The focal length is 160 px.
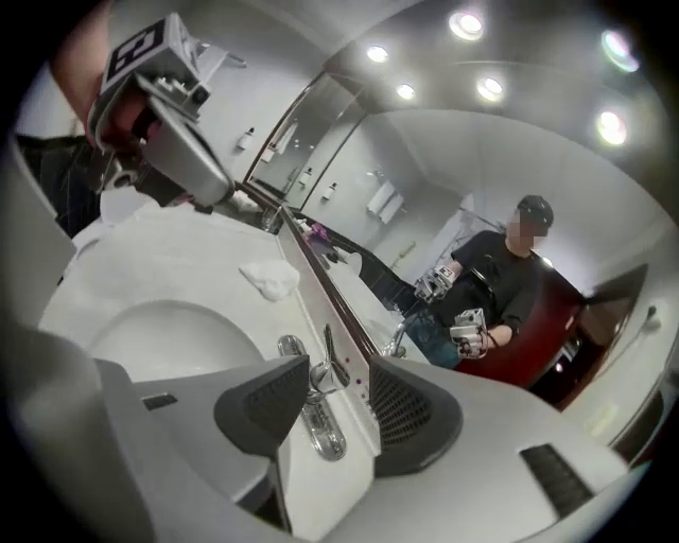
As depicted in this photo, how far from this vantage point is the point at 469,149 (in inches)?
34.40

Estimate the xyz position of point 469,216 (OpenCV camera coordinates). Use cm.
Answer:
(144.4, -64.4, 145.1)

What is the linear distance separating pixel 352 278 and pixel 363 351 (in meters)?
0.754

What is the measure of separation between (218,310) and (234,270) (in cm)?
16.1

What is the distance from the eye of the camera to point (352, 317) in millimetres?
358

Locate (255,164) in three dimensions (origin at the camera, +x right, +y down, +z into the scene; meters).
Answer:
(-0.602, -0.773, 0.921)

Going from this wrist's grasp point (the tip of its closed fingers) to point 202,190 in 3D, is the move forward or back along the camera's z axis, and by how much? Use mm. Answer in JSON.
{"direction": "back", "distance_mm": 24}

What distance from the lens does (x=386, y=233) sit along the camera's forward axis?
196.8 cm

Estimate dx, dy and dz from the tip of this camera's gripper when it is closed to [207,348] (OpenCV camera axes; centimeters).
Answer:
(-23.0, 7.9, 11.5)

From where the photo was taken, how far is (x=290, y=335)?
1.183ft

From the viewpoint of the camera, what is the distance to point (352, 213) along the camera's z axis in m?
1.591

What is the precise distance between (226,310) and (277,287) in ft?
0.510

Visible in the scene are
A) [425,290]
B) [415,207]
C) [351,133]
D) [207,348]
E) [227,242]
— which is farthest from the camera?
[415,207]

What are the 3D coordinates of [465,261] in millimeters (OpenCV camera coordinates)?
(683, -70, 747)

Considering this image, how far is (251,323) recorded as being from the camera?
12.77 inches

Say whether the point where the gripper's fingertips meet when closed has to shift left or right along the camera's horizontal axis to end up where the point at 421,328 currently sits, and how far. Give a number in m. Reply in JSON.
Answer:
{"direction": "right", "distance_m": 0.467}

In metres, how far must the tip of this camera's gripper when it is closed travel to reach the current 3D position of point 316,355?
0.301

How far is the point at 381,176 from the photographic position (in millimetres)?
1449

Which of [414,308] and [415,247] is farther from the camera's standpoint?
[414,308]

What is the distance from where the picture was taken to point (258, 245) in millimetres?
627

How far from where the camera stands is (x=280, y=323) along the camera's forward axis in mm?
379

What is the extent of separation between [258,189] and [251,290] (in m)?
0.882

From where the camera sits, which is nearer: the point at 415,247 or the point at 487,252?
the point at 487,252

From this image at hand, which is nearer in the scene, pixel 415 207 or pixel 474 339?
pixel 474 339

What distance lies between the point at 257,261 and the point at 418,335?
2.909 feet

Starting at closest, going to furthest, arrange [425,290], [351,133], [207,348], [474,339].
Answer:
[207,348]
[474,339]
[425,290]
[351,133]

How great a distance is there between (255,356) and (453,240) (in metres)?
2.353
